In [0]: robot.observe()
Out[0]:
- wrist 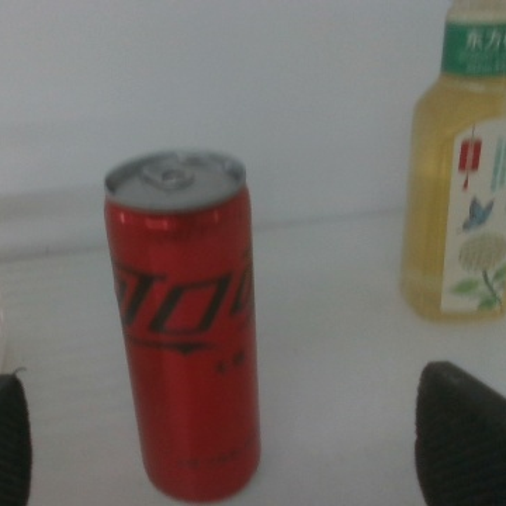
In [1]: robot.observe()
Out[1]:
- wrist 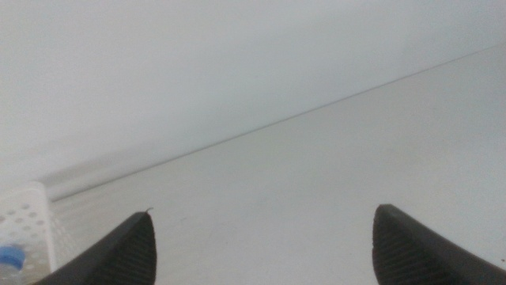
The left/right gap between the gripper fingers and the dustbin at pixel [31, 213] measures 0.254 m to the left.
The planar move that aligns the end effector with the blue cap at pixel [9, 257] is 0.291 m to the left and 0.211 m down.
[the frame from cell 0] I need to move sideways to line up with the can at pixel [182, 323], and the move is 0.011 m to the left.
